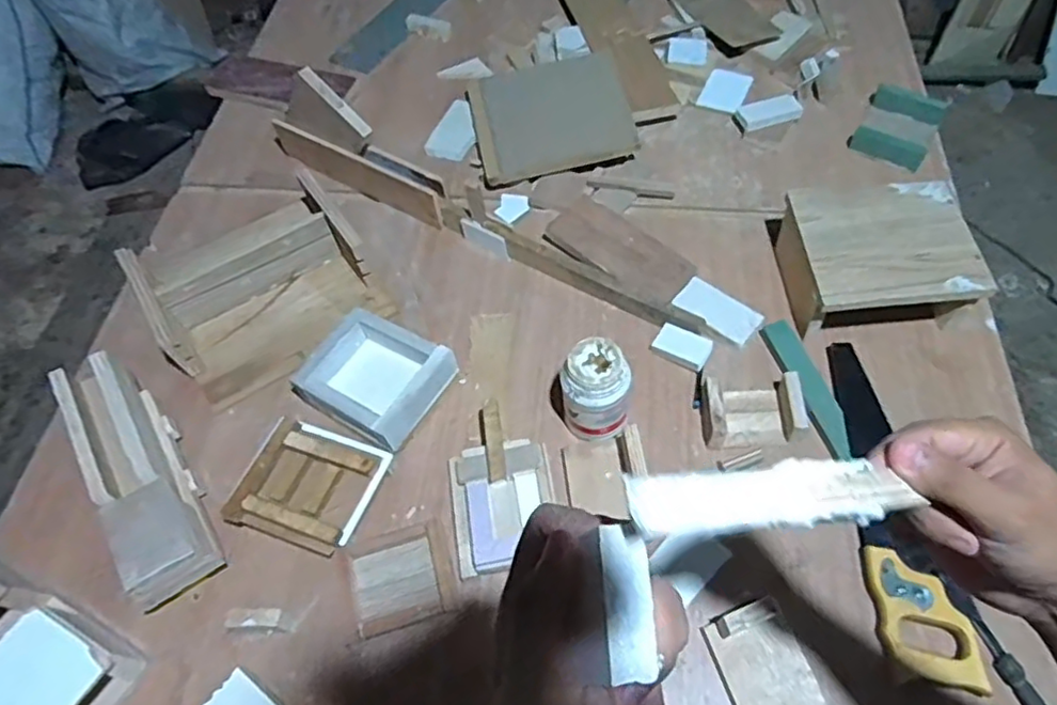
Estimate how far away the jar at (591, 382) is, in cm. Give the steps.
Endpoints: (595, 336), (595, 441)
Physical size ≈ 12.3 cm
Size in pixels = 441 − 336 = 105 px
Focal length ≈ 670 px
Depth = focal length × physical size ÷ size in pixels = 670 × 12.3 ÷ 105 = 78.5 cm
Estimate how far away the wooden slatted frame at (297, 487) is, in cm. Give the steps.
Endpoints: (249, 466), (368, 508)
Physical size ≈ 14.2 cm
Size in pixels = √((368 − 249)² + (508 − 466)²) = 126 px
Depth = focal length × physical size ÷ size in pixels = 670 × 14.2 ÷ 126 = 75.5 cm
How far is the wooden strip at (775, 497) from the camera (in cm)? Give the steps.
Endpoints: (628, 507), (909, 486)
Physical size ≈ 11.5 cm
Size in pixels = √((909 − 628)² + (507 − 486)²) = 282 px
Depth = focal length × physical size ÷ size in pixels = 670 × 11.5 ÷ 282 = 27.3 cm
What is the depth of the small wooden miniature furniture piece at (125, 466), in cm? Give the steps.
Endpoints: (93, 351), (181, 593)
Physical size ≈ 28.3 cm
Size in pixels = √((181 − 93)² + (593 − 351)²) = 258 px
Depth = focal length × physical size ÷ size in pixels = 670 × 28.3 ÷ 258 = 73.5 cm
